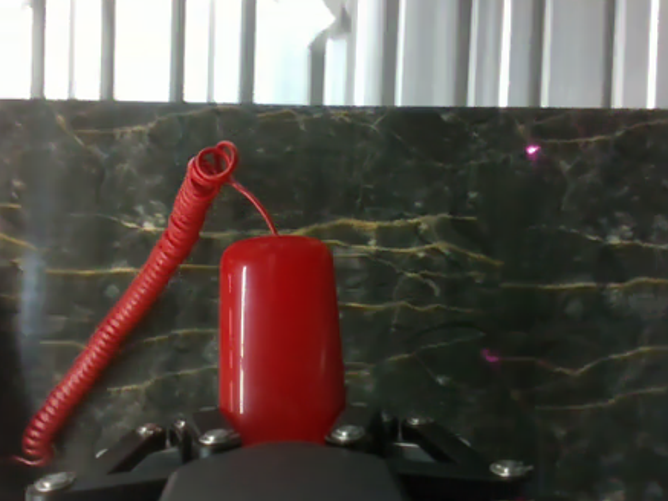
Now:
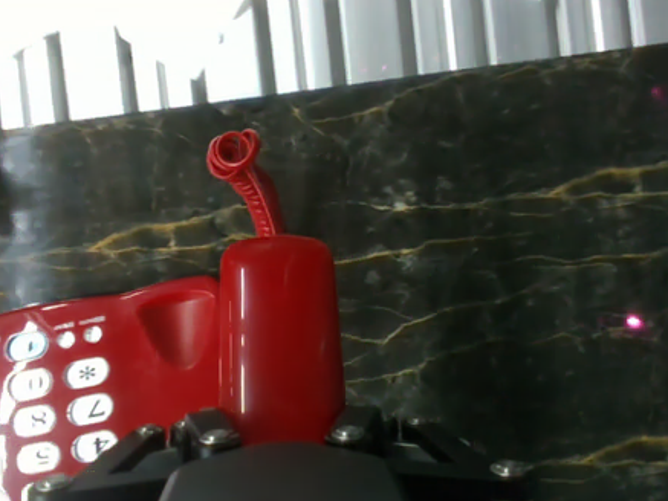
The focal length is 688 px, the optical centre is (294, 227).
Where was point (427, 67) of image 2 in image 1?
[192, 95]
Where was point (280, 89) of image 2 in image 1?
[47, 94]
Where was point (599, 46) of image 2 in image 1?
[359, 100]
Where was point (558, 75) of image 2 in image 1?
[313, 122]
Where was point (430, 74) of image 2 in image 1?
[193, 102]
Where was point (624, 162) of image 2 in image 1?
[363, 215]
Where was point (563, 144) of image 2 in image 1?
[309, 189]
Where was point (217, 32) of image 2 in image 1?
out of view
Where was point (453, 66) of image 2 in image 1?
[215, 98]
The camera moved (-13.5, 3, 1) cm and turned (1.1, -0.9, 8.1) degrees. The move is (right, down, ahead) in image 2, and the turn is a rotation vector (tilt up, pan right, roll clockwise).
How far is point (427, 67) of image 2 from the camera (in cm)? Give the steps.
Match in image 1: (192, 95)
Lens distortion: small
Without the rotation = (192, 95) rotated by (-1.1, 0.9, -8.1) degrees = (187, 124)
Disparity in x = 187 − 427 = -240 px
Pixels from centre = 187 − 294 = -107 px
Depth = (focal length × move right − pixels from centre × move ahead) / disparity = (688 × (-13.5) − (-107) × 1) / (-240) = (-9288 − (-107)) / (-240) = -9181 / (-240) = 38.3 cm
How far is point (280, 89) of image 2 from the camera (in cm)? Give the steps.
Match in image 1: (47, 94)
Lens distortion: small
Without the rotation = (47, 94) rotated by (-1.1, 0.9, -8.1) degrees = (45, 143)
Disparity in x = 45 − 280 = -235 px
Pixels from centre = 45 − 294 = -249 px
Depth = (focal length × move right − pixels from centre × move ahead) / disparity = (688 × (-13.5) − (-249) × 1) / (-235) = (-9288 − (-249)) / (-235) = -9039 / (-235) = 38.5 cm
